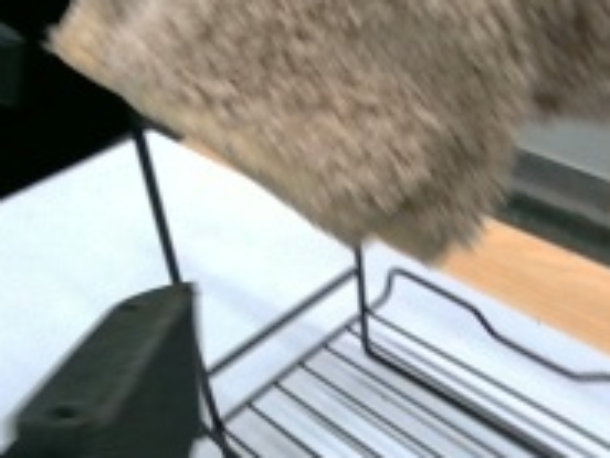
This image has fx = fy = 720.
farther item, the spot at 87,247 vs the spot at 372,346	spot at 87,247
camera-to-spot at 432,303 distance (cm)	44.8
measured depth of the spot at 107,277 (cm)	50.5
distance from camera to the spot at 568,333 (cm)	43.5
